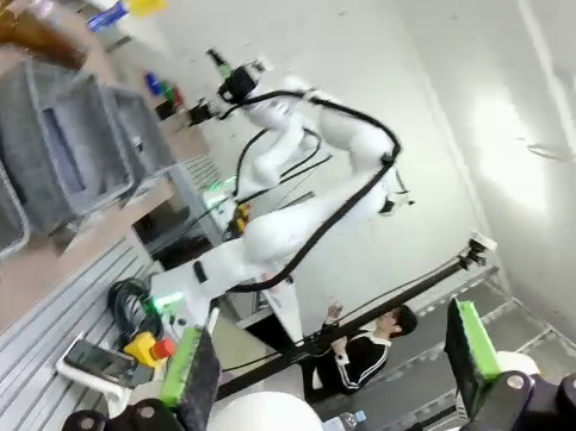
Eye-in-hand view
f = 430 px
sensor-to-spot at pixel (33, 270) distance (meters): 0.48
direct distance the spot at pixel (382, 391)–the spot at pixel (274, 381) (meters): 2.58
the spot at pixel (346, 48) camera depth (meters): 3.30
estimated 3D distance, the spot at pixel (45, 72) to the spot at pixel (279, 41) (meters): 3.03
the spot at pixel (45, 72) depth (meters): 0.51
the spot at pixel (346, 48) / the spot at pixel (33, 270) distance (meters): 3.27
